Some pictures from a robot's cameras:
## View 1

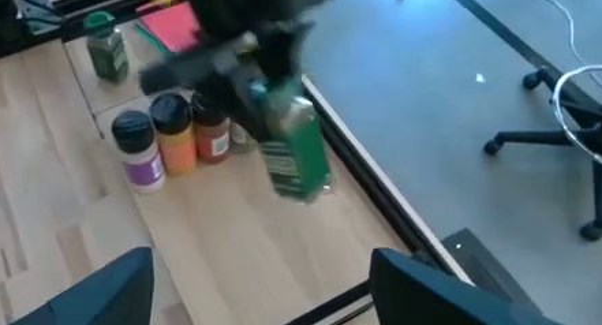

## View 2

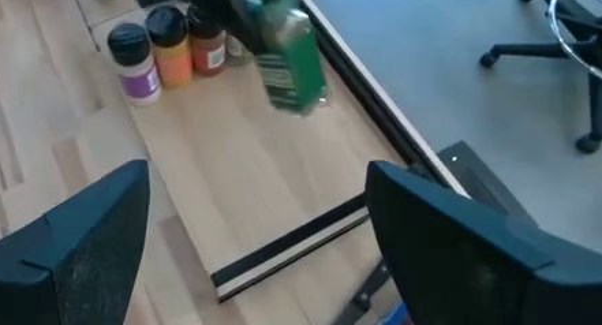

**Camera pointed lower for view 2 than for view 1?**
Yes.

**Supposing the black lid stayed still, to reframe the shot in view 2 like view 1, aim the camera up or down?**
Up.

